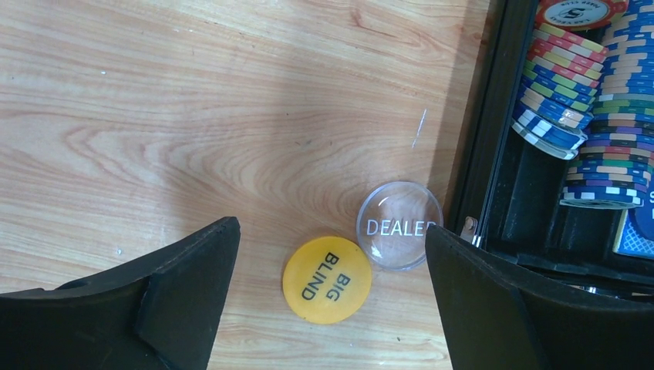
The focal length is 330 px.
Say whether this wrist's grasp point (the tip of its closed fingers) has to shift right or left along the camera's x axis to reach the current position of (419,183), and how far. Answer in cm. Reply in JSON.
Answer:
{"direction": "right", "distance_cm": 4.9}

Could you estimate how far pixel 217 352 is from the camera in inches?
6.80

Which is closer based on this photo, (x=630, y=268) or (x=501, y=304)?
(x=501, y=304)

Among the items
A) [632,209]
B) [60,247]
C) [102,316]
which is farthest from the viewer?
[632,209]

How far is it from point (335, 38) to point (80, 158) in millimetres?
132

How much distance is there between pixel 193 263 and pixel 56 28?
4.90 inches

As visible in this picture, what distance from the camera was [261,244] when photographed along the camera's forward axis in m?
0.17

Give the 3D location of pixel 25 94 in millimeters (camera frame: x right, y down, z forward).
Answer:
(-132, -40, 141)

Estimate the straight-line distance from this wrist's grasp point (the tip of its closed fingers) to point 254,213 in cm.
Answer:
4.4

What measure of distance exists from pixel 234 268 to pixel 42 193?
91mm

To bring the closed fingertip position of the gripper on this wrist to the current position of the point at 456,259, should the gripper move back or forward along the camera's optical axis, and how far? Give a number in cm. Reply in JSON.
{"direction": "back", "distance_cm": 3.8}

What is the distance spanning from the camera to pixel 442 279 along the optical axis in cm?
12.6

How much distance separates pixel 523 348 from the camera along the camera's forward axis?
73 mm

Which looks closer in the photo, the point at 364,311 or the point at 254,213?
the point at 254,213

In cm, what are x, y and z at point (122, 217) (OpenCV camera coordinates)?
(-9.9, 1.4, 15.5)

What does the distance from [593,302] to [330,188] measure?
125mm

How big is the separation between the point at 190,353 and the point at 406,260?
12.3 centimetres

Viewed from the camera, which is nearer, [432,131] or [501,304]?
[501,304]

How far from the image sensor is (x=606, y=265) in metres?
0.18

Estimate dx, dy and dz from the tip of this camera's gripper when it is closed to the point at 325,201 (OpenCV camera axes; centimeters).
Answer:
(-0.3, -1.2, 2.7)

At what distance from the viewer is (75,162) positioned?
0.15 meters

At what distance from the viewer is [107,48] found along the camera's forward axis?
0.15 meters

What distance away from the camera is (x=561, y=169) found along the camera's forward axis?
18.1 centimetres

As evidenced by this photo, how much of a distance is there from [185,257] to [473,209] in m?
0.14

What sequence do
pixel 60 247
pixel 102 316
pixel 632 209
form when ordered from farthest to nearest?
pixel 632 209 → pixel 60 247 → pixel 102 316

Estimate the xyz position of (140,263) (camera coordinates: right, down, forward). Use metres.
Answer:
(-0.054, 0.021, 0.092)

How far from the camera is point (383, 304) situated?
19.2 cm
